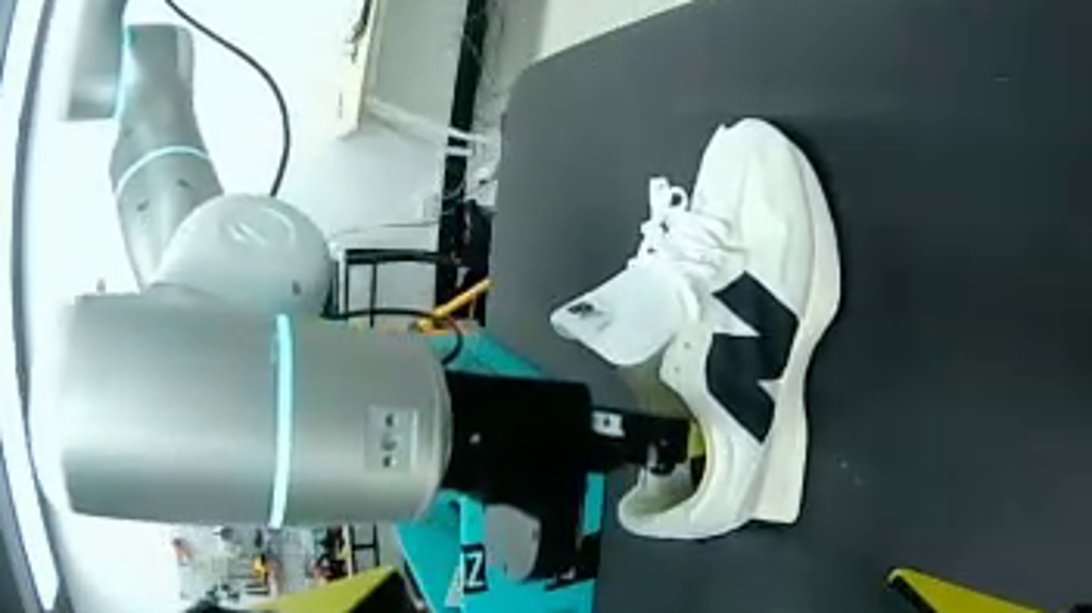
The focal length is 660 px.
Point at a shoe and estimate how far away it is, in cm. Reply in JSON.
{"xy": [729, 290], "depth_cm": 40.9}
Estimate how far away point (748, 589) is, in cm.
49.9
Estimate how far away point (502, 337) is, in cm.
91.6
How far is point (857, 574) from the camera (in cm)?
40.6
